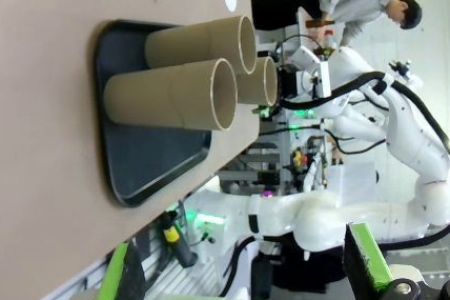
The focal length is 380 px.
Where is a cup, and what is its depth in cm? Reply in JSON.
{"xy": [228, 39], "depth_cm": 51.7}
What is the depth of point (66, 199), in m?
0.419
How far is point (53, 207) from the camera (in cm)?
39.6
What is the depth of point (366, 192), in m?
2.610
